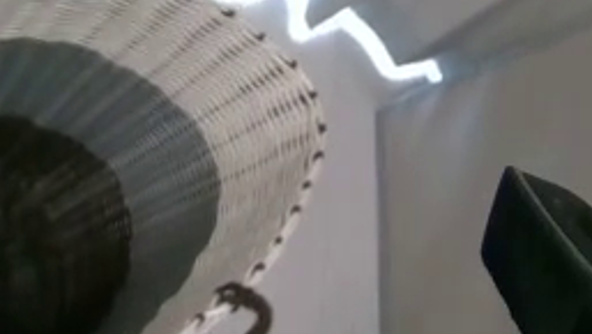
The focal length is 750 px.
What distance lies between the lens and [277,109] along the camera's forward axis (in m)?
0.75

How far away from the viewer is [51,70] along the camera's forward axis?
2.435ft

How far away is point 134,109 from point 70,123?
85mm

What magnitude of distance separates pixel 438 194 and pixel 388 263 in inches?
5.69

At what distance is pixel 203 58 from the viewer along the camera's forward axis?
28.93 inches

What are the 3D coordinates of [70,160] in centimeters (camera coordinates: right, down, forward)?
(-27.1, -1.0, 87.2)

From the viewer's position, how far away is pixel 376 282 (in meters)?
1.31

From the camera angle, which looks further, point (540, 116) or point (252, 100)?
point (540, 116)

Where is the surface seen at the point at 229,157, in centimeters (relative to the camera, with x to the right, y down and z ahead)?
(-7.3, -1.0, 79.4)

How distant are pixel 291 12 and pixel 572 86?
1.601 feet

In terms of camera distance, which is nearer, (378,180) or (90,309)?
(90,309)

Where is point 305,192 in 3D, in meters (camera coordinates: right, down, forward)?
(0.005, 0.022, 0.668)

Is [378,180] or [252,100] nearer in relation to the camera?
[252,100]

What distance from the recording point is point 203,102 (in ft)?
2.55

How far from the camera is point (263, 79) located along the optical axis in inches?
29.12

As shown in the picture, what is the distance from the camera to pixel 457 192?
1308 mm

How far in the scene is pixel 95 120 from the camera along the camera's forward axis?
82.3cm

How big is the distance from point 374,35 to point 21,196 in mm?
822

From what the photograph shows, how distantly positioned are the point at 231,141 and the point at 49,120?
21.4cm

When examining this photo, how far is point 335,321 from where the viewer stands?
1225mm

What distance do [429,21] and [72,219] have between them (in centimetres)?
80.3
